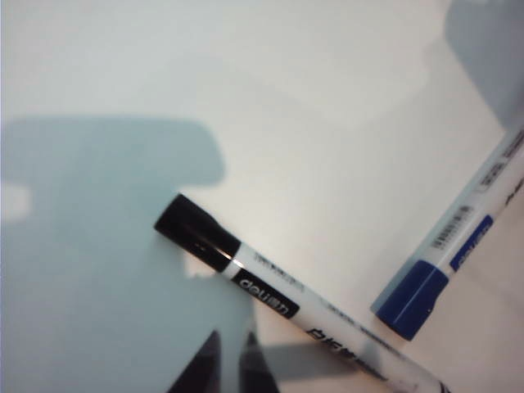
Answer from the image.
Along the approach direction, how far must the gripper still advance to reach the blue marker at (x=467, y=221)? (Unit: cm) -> 7.1
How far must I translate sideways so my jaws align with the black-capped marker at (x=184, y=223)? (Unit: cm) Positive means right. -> -2.2
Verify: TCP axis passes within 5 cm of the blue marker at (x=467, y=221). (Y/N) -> N
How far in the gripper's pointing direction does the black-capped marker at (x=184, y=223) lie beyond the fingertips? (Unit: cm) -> 5.1
